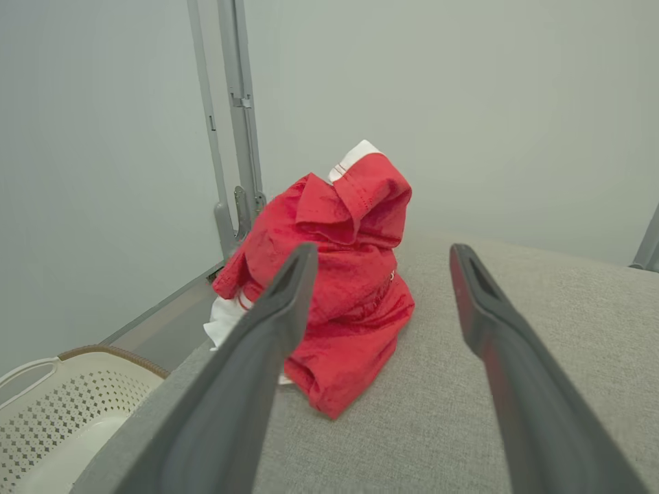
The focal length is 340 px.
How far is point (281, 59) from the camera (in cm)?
78.8
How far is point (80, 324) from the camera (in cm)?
58.2
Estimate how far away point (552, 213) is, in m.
0.726
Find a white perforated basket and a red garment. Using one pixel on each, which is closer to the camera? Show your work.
White perforated basket: pixel (19, 447), depth ≈ 48.1 cm
Red garment: pixel (346, 215), depth ≈ 25.2 cm
Comparison: 25.2 < 48.1
Closer: red garment
